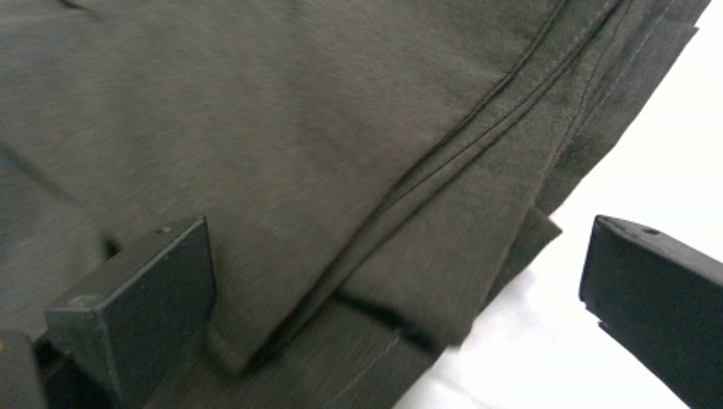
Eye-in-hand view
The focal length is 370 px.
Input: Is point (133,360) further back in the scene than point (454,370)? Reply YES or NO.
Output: NO
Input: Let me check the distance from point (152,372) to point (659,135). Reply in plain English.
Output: 16.3 cm
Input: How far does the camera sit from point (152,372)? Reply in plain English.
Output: That's 6.6 cm.
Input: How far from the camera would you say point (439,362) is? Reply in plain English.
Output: Roughly 10.8 cm.
